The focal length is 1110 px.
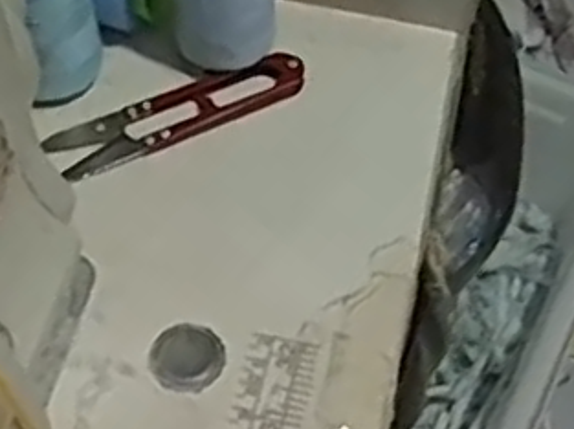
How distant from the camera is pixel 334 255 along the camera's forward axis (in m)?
0.435

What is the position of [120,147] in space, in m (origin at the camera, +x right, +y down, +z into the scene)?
(-0.069, -0.028, 0.459)

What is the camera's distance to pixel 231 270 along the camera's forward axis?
0.425m

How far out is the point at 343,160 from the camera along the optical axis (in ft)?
1.519

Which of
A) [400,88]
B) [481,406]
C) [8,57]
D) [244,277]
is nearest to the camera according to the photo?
[8,57]

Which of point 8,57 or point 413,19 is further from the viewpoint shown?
point 413,19

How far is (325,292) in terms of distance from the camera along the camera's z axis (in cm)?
42.5

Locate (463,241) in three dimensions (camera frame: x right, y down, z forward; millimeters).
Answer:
(85, 13, 536)

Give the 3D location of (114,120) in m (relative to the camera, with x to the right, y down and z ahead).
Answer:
(-0.073, -0.040, 0.468)

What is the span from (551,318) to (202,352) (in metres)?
0.613

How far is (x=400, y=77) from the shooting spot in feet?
1.604

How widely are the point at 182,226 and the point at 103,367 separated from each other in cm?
6.4

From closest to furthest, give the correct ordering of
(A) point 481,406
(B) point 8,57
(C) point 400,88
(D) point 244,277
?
1. (B) point 8,57
2. (D) point 244,277
3. (C) point 400,88
4. (A) point 481,406

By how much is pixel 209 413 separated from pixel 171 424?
1.4 cm

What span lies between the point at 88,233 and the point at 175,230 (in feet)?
0.108

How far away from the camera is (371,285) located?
1.393ft

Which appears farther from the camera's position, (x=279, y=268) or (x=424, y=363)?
(x=424, y=363)

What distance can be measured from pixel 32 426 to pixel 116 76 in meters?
0.193

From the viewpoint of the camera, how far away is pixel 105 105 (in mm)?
475

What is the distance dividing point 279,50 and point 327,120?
38 mm

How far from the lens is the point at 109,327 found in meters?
0.408

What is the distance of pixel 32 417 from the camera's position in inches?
13.23

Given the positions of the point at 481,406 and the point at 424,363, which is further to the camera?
the point at 481,406
